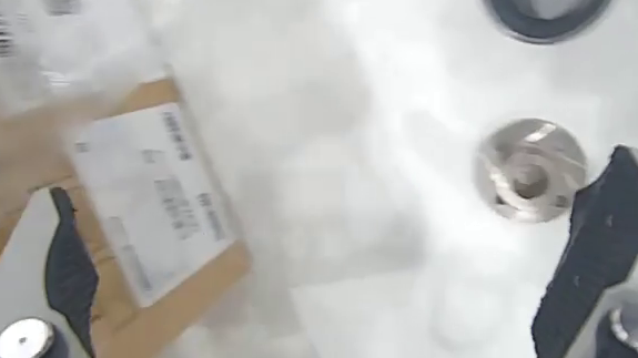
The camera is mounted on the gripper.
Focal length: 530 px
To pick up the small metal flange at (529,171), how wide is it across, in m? Somewhere near 0.058 metres.
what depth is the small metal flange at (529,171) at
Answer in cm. 28.3 centimetres.
